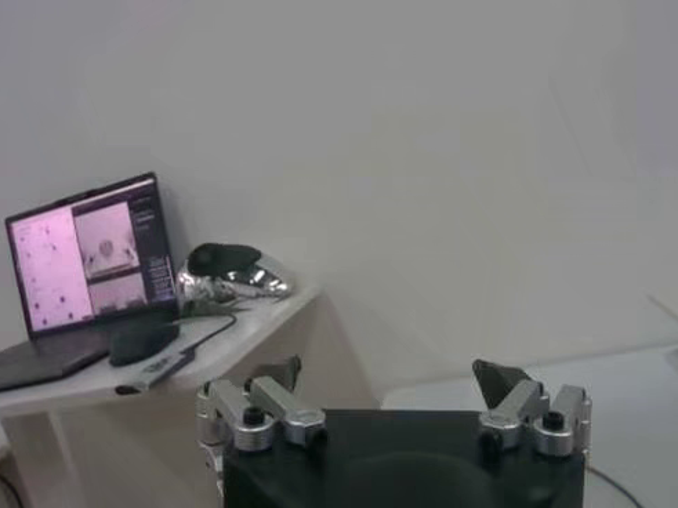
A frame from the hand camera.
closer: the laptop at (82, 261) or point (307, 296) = point (307, 296)
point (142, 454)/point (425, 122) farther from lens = point (142, 454)
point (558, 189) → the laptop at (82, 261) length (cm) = 85
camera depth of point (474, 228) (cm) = 71
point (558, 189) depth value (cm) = 67
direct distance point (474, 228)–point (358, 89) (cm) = 29
